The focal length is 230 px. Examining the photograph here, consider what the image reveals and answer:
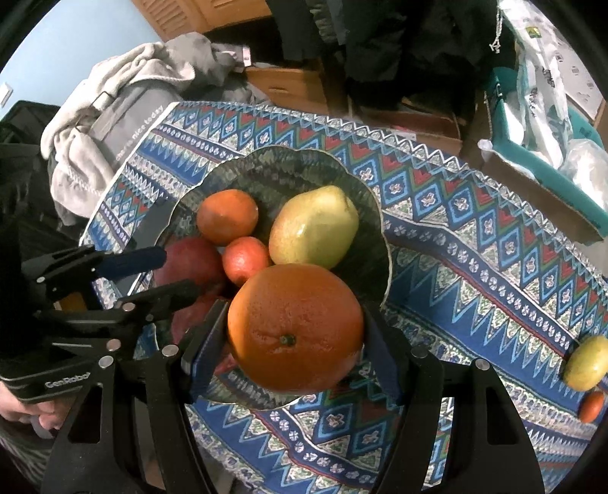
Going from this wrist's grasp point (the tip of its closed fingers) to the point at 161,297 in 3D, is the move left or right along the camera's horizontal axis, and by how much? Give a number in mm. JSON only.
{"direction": "left", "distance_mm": 74}

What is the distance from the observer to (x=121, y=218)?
34.7 centimetres

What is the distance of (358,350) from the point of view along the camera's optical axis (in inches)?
3.79

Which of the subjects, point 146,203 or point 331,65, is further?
point 331,65

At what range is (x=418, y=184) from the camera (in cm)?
20.4

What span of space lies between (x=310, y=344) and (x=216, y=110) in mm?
391

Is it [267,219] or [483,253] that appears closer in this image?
[483,253]

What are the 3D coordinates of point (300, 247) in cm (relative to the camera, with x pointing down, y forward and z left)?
(0.1, 16.5, -0.5)

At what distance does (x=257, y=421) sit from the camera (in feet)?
0.579

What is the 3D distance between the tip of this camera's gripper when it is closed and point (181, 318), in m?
0.103

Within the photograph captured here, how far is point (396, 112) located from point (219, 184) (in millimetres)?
545

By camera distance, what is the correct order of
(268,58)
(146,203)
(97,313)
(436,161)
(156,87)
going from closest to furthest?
(97,313)
(436,161)
(146,203)
(156,87)
(268,58)

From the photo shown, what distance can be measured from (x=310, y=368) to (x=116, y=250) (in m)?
0.400

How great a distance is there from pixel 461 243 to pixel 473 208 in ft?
0.115

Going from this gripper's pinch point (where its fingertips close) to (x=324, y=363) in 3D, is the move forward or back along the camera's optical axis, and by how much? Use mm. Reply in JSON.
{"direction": "back", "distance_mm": 43}

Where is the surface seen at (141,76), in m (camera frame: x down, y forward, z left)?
(-0.358, 0.319, 0.323)

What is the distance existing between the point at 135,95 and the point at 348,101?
0.657m

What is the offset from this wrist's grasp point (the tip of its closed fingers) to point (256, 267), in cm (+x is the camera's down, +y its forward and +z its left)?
(-1.8, 7.0, 3.3)

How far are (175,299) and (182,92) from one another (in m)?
0.568

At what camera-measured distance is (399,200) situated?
0.684 ft

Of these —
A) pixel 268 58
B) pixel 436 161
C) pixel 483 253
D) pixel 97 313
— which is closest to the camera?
pixel 97 313

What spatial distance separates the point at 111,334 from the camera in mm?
79

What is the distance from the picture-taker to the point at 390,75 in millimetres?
327

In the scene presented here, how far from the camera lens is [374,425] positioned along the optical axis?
0.446 feet

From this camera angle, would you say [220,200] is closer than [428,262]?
No

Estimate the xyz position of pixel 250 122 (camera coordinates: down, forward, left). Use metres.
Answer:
(-0.176, 0.299, 0.061)

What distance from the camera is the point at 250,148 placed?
0.295m
